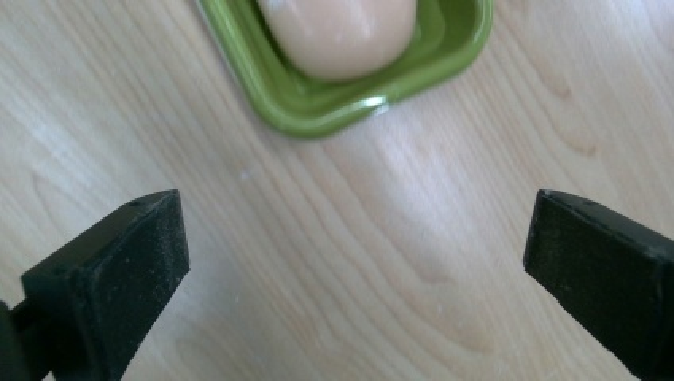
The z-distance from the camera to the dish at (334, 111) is 4.6 in.
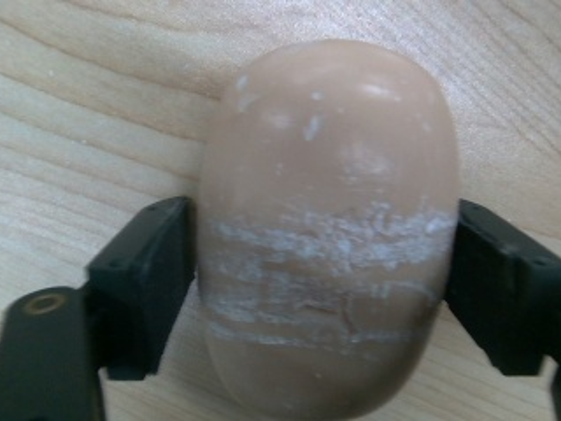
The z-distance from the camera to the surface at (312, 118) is 2.6 in.
